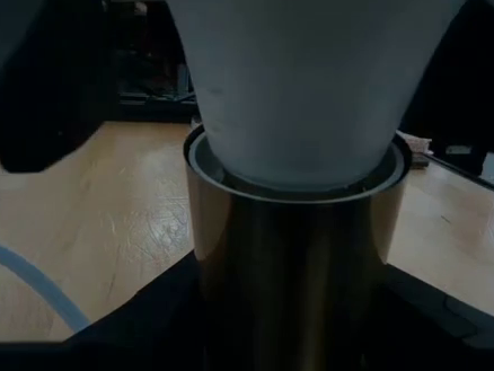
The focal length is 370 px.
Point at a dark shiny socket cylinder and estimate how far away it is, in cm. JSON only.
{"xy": [291, 247], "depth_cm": 6.1}
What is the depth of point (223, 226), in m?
0.064
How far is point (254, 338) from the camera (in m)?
0.072
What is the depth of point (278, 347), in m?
0.072
